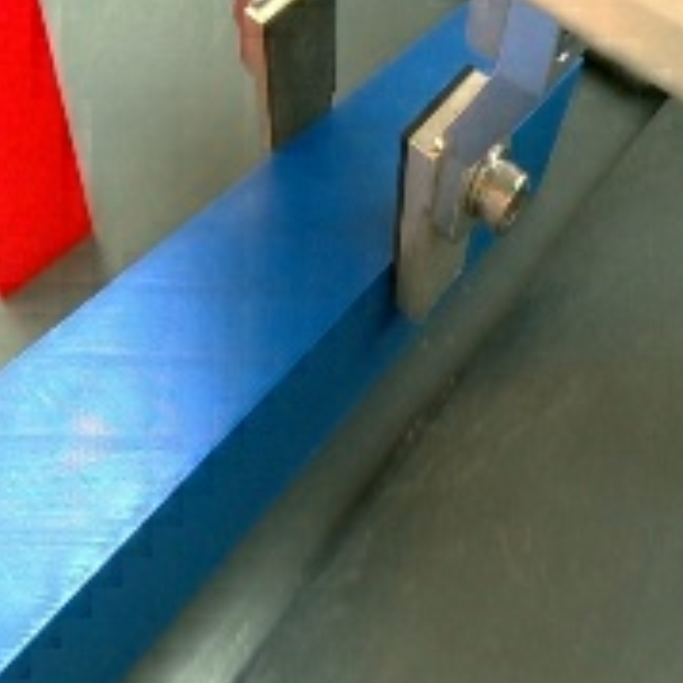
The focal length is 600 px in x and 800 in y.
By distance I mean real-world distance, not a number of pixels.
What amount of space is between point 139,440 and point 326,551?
0.172ft

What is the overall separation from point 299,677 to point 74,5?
0.693 feet

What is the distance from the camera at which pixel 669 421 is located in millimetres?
104

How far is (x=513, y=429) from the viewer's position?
0.12 meters

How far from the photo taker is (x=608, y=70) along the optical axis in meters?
0.24

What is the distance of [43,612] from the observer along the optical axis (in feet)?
0.29

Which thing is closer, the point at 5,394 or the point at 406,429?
the point at 5,394

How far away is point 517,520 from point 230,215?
0.248ft

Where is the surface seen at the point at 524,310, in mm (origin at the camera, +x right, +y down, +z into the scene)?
(48, -6, 159)

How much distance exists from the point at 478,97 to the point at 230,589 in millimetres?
92

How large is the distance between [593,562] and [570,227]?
109 millimetres

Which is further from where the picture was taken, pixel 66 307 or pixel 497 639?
pixel 66 307

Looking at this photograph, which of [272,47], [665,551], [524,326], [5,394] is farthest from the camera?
[524,326]

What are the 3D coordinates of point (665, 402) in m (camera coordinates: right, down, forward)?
(0.058, 0.008, 0.108)

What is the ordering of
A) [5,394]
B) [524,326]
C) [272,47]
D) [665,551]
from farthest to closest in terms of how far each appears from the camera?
[524,326] → [272,47] → [5,394] → [665,551]

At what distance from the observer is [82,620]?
0.311 feet

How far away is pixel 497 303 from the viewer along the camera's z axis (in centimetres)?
17.9

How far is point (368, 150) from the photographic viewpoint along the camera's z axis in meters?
0.14

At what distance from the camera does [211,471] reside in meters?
0.10

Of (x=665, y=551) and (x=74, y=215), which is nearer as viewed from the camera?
(x=665, y=551)

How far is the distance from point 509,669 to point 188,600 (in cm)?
7.3

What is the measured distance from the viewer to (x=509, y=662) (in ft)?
0.28

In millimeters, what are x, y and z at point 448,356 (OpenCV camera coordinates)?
(30, 3, 168)
